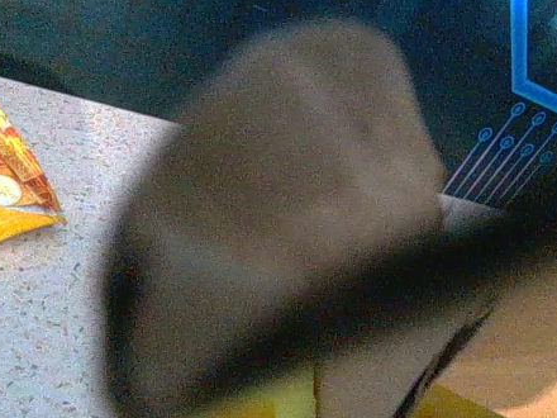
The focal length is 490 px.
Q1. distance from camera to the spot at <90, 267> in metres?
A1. 0.275

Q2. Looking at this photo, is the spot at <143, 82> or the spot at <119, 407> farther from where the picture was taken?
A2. spot at <143, 82>

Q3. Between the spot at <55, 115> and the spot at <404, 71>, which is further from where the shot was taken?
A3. spot at <404, 71>

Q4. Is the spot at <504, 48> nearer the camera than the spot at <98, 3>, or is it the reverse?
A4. spot at <98, 3>

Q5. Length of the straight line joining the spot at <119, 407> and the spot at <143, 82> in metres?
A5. 0.261

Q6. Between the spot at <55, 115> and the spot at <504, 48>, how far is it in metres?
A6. 0.403

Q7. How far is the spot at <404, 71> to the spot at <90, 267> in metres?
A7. 0.325

